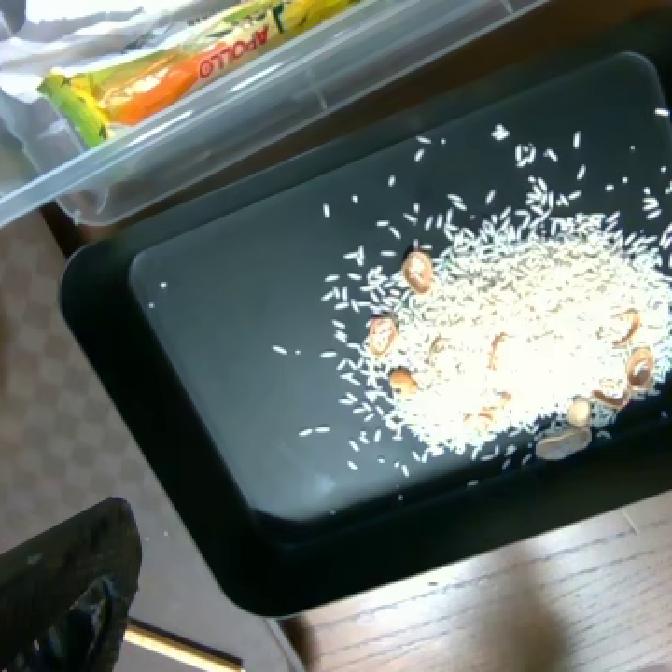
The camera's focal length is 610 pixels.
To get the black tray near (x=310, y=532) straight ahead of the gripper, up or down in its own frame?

Down.

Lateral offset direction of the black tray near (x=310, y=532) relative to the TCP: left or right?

Left.

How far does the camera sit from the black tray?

31.5 cm.

